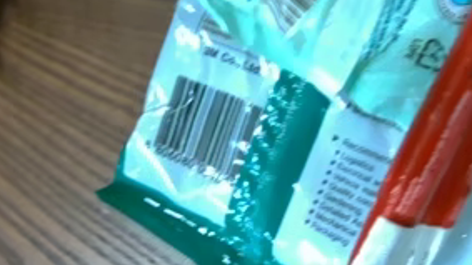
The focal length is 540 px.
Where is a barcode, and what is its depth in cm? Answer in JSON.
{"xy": [205, 129], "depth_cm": 19.5}
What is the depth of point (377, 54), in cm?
14.3
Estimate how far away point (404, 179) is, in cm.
13.3
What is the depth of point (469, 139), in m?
0.132
